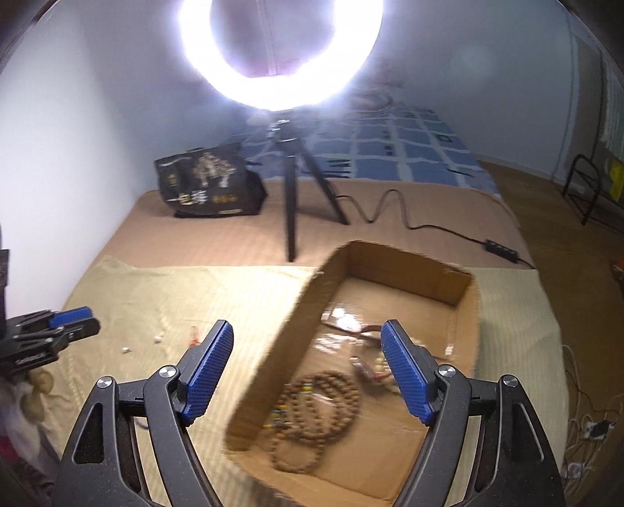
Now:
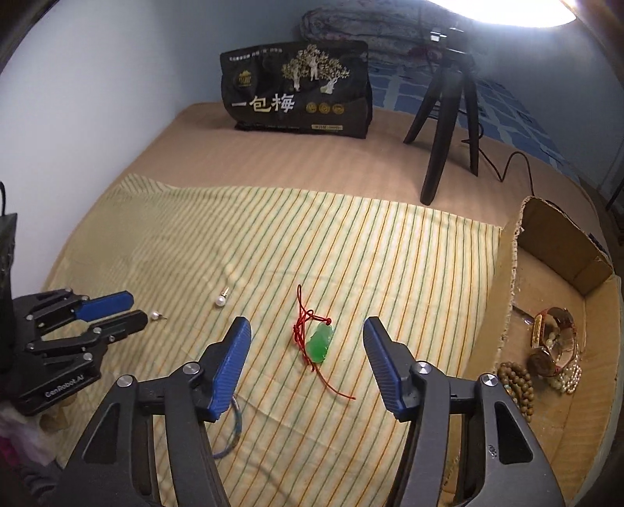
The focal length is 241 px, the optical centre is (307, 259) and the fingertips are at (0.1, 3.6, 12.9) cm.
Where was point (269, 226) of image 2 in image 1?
[185, 292]
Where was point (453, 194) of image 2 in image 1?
[314, 248]
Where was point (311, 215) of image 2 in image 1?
[208, 283]
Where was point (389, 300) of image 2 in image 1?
[244, 332]
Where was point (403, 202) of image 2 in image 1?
[267, 265]
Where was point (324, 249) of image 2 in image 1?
[212, 304]
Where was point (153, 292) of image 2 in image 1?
[124, 337]
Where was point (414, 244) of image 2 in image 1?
[267, 294]
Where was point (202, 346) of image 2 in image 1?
[149, 364]
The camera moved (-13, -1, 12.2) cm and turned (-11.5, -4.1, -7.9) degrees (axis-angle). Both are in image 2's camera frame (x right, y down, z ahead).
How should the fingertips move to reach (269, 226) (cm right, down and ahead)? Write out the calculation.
Match in image 1: (185, 292)
Lens distortion: too large to triangulate
Depth by eye ≈ 23.3 cm
Right of the camera = (x − centre x) × depth ÷ focal length = (269 − 307) × 23.3 ÷ 241 = -3.7 cm
Down from the camera = (y − centre y) × depth ÷ focal length = (226 − 259) × 23.3 ÷ 241 = -3.2 cm
Offset = (right, down, depth) − fingertips = (-3.7, -3.2, 23.3) − (0.1, 3.6, 12.9) = (-3.8, -6.8, 10.4) cm
Between the fingers? no
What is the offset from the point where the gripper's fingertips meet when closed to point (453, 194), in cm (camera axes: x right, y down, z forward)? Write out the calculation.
Match in image 1: (314, 248)
Lens distortion: too large to triangulate
Depth by eye ≈ 24.2 cm
Right of the camera ≈ 17.5 cm
Down from the camera ≈ -7.7 cm
Offset = (right, down, depth) − fingertips = (17.5, -7.7, 24.2) − (0.1, 3.6, 12.9) = (17.4, -11.3, 11.3) cm
Between the fingers? no
